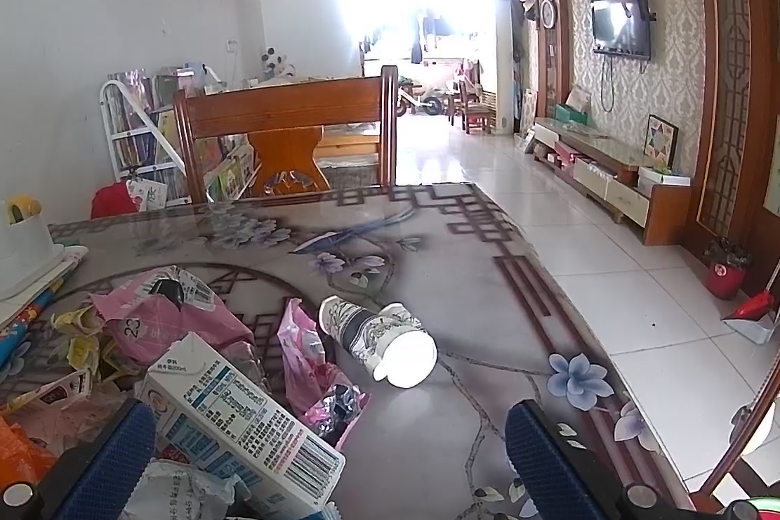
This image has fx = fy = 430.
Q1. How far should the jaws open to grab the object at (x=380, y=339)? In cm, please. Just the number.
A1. 8.7

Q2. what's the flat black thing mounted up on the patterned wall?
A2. a tv

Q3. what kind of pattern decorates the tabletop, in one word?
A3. floral

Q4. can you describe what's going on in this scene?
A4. a dark, glossy table in a bright home is cluttered on one side with crumpled wrappers and a carton, and a paper cup lies on its side nearby. a wooden chair stands at the far side of the table, with a rack of books behind it. beyond that, a white tiled floor leads past a low cabinet and a wall-mounted tv toward a sunny window.

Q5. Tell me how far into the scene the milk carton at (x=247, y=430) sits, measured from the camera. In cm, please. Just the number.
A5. 20.3

